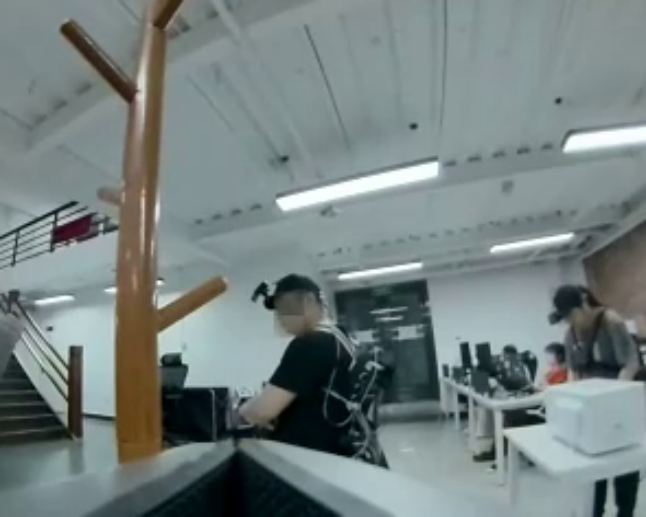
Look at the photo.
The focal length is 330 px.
How far into the scene is the spot at pixel [217, 399], counting from the camera? Round it. Write numbers in words. three hundred seventy-three centimetres
How far into the scene is the spot at pixel [287, 7], counting from the camera? Round it. Write numbers in words. one hundred twenty-two centimetres
How far into the scene is the spot at pixel [233, 154], counting from the camera? Round it. Write numbers in words. two hundred forty-one centimetres
How far into the scene is the spot at pixel [331, 228], counting from the camera? Round it. Write numbers in words. three hundred ninety-five centimetres
